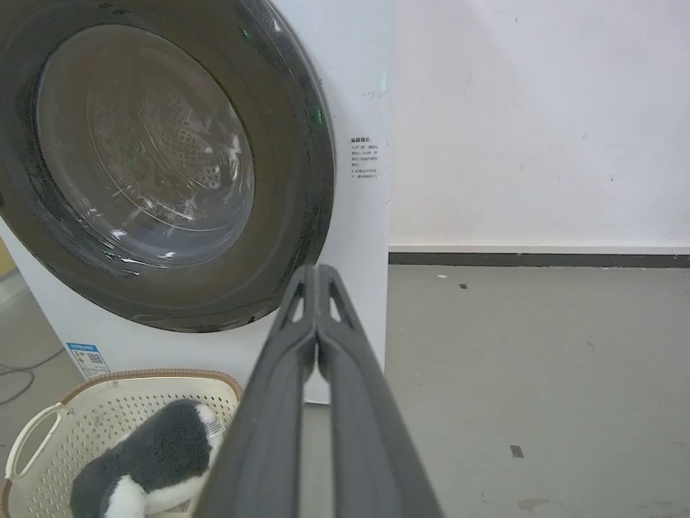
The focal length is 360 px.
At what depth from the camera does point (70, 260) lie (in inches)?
18.57

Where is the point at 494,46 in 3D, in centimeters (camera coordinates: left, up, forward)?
(-31.7, 45.3, 76.6)

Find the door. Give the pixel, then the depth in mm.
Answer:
(282, 180), 382 mm

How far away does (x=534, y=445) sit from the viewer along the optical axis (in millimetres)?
606

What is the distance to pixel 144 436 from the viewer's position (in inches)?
18.88

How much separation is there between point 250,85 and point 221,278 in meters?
0.249

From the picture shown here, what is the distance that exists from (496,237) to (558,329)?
284 mm

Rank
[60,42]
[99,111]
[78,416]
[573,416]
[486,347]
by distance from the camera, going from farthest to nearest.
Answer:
1. [486,347]
2. [573,416]
3. [78,416]
4. [99,111]
5. [60,42]

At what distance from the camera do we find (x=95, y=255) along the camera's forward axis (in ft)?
1.569

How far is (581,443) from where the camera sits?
0.607m

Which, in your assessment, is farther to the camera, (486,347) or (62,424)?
(486,347)

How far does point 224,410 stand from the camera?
0.531 metres

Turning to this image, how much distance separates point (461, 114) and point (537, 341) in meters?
0.538

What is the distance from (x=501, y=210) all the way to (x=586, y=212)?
0.212 m

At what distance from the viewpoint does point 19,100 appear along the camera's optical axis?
0.381 meters

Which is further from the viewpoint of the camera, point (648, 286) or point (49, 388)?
point (648, 286)

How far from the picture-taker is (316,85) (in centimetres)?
33.8

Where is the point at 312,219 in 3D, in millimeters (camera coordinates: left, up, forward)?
(37, 45, 390)
